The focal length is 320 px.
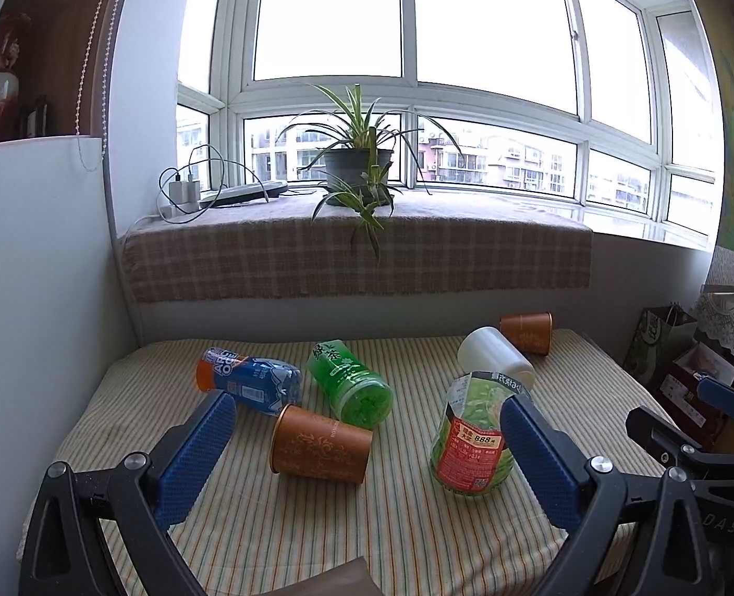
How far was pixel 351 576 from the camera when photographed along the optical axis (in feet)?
0.591

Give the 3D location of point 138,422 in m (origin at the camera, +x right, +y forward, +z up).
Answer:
(-0.290, 0.308, -0.157)

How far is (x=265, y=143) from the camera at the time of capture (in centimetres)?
114.4

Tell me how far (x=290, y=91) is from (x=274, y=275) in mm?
911

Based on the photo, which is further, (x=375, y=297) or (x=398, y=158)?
(x=398, y=158)

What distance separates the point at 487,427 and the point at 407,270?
1.151ft

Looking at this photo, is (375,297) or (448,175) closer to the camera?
(375,297)

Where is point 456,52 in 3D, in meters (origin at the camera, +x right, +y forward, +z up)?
(0.386, 1.039, 1.057)

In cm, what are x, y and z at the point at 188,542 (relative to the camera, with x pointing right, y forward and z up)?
(-15.7, 18.7, -21.4)

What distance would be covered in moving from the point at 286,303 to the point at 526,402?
1.593 ft

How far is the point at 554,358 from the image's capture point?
46.5 cm

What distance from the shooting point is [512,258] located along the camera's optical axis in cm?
54.8

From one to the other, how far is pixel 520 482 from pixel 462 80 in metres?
1.420

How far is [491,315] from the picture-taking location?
1.927 feet

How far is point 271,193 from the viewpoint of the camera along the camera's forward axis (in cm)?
74.9

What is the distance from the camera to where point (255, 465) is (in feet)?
0.937

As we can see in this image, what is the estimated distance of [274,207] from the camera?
0.611 meters

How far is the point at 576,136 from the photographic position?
117.4 centimetres

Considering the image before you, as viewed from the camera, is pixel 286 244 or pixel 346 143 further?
pixel 346 143

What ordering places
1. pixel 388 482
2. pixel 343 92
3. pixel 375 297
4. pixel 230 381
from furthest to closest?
pixel 343 92 > pixel 375 297 > pixel 230 381 > pixel 388 482

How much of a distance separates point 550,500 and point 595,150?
1830 mm

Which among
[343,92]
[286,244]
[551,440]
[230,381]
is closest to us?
[551,440]

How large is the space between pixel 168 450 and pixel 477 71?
1.543 metres
